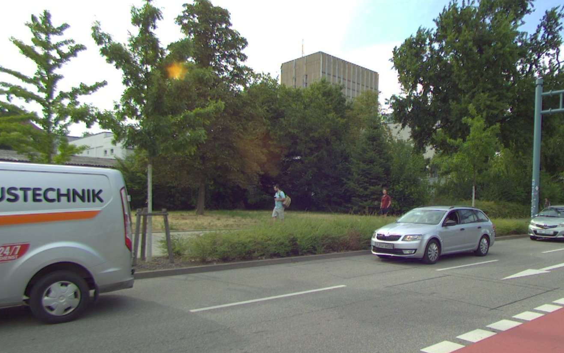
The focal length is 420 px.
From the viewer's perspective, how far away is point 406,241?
10.4 metres

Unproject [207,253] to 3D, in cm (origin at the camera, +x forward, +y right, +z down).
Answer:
(999, -172, 174)

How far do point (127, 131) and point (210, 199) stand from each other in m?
22.0

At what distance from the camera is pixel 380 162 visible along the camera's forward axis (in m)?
29.3

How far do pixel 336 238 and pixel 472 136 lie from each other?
8920 millimetres

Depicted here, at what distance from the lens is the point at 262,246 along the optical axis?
10.7 m

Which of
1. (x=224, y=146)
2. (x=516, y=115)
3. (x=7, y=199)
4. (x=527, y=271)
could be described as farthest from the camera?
(x=516, y=115)

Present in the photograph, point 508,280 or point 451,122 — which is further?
point 451,122

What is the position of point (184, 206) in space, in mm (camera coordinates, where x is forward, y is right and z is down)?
(29970, -6684, 1986)

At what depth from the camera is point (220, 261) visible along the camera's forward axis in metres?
10.1

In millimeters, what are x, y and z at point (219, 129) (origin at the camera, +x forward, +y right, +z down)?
(21356, -3032, -2203)

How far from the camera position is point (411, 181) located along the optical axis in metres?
28.6

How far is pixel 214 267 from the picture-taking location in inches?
375

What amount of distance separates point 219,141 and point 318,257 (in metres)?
11.5

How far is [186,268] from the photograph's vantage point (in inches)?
360

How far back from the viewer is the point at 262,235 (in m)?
11.0

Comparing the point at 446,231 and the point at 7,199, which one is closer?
the point at 7,199

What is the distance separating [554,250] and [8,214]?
1422 centimetres

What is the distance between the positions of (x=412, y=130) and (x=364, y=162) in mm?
10556

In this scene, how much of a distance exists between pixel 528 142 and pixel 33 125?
33.0 metres

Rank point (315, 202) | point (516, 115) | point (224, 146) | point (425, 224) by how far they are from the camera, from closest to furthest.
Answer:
point (425, 224)
point (224, 146)
point (315, 202)
point (516, 115)

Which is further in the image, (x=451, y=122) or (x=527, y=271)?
(x=451, y=122)

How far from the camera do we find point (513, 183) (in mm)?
32392
